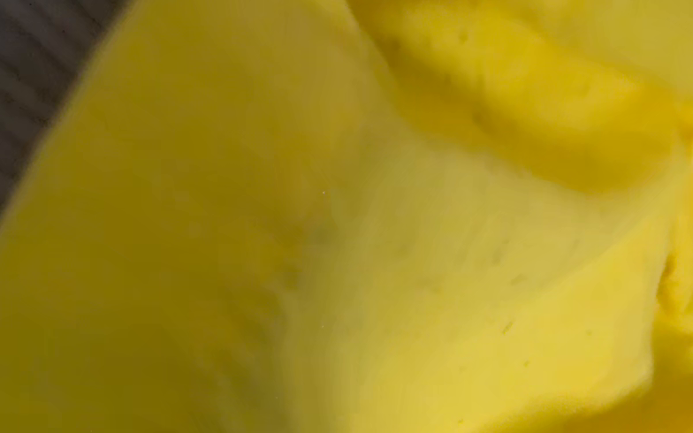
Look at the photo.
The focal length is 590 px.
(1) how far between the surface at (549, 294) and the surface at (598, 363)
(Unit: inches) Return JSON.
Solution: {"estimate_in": 1.6}
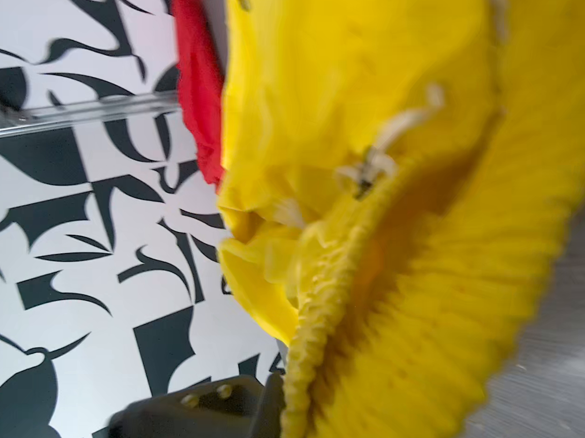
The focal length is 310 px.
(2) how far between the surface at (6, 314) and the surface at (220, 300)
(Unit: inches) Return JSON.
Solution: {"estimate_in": 16.4}
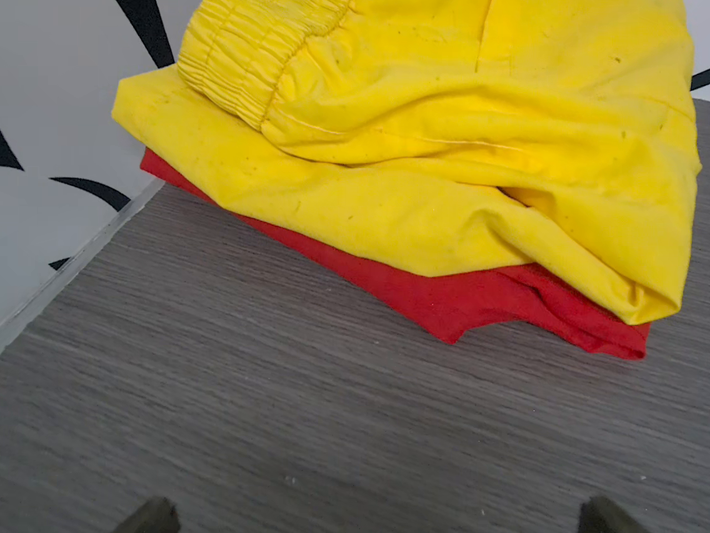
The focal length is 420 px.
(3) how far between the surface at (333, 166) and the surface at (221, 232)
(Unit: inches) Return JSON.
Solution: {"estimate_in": 3.0}
